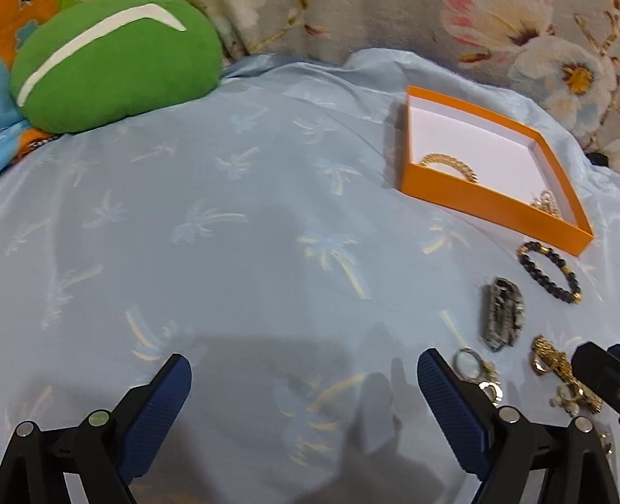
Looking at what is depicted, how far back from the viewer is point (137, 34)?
0.962ft

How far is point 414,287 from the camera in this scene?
168 millimetres

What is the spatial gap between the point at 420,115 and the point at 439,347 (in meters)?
0.31

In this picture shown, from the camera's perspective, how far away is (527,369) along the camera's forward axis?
5.19 inches

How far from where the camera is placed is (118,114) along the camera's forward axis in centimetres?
31.4

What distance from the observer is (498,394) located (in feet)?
0.40

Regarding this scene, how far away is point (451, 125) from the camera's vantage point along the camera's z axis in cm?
33.9

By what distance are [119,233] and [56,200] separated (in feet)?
0.34

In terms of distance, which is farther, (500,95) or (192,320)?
(500,95)

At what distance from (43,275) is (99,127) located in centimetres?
27.6

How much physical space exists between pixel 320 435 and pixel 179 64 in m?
0.46

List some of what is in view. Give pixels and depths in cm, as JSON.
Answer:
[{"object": "jewelry", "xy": [503, 315], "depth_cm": 14.8}, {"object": "green cushion", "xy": [115, 60], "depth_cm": 28.3}, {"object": "blue palm-print cloth", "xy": [203, 243], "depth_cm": 17.6}]

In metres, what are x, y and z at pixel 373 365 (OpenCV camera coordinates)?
(0.030, 0.053, 0.132)

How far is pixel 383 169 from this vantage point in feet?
0.85

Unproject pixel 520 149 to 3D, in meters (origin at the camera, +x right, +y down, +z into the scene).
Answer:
(0.292, -0.146, 0.328)

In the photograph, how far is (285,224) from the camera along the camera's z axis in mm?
195

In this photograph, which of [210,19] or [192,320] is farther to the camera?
[210,19]

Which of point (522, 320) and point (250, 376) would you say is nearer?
point (250, 376)
